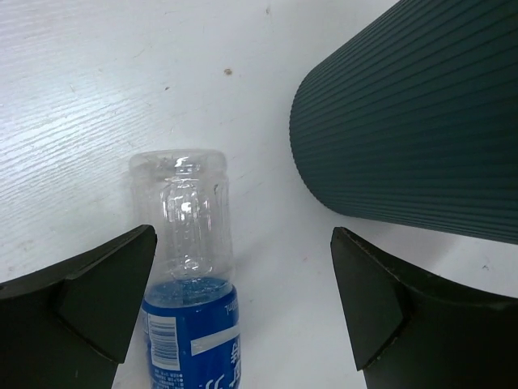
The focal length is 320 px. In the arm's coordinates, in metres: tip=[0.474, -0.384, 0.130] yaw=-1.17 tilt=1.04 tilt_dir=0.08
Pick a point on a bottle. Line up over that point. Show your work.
Bottle: at (190, 318)
Going straight down, the gripper lands at: (180, 227)
Gap right in the image ~ -0.009 m, ignoring height (the point only appears right of the landing spot because of the viewpoint)
Gap up in the image ~ -0.052 m
Image right, in the arm's axes = (cos(yaw), sin(yaw)) = (cos(-1.17), sin(-1.17)) = (0.390, -0.921)
Image up, in the arm's axes = (-sin(yaw), cos(yaw)) = (0.921, 0.390)
Move = gap right * image right + gap up * image up = -0.009 * (0.390, -0.921) + (-0.052) * (0.921, 0.390) = (-0.051, -0.012) m
Goal = tip + move = (0.474, -0.384) + (-0.051, -0.012) = (0.423, -0.396) m
Distance to move = sqrt((-0.051)**2 + (-0.012)**2) = 0.052 m
Lined up to begin with (within 0.02 m)? 0.052 >= 0.02, so no
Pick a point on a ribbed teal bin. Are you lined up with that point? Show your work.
Ribbed teal bin: at (412, 121)
Going straight down, the gripper lands at: (180, 227)
Gap right in the image ~ 0.086 m
Gap up in the image ~ 0.058 m
Image right, in the arm's axes = (cos(yaw), sin(yaw)) = (cos(-1.17), sin(-1.17)) = (0.390, -0.921)
Image up, in the arm's axes = (-sin(yaw), cos(yaw)) = (0.921, 0.390)
Move = gap right * image right + gap up * image up = 0.086 * (0.390, -0.921) + 0.058 * (0.921, 0.390) = (0.087, -0.057) m
Goal = tip + move = (0.474, -0.384) + (0.087, -0.057) = (0.561, -0.441) m
Distance to move = sqrt(0.087**2 + (-0.057)**2) = 0.104 m
Lined up (within 0.02 m)? 0.104 >= 0.02, so no
